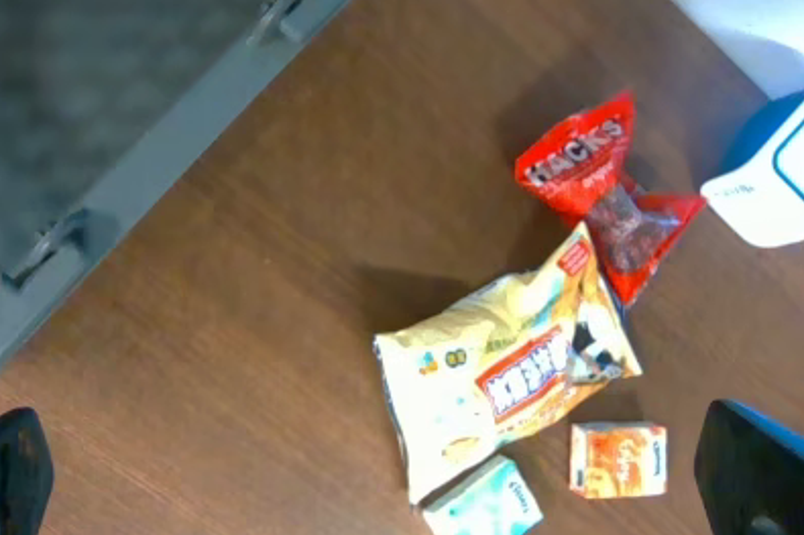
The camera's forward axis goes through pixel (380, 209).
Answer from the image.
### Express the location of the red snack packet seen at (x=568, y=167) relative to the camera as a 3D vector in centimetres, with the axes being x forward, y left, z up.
(51.1, -14.6, 3.2)

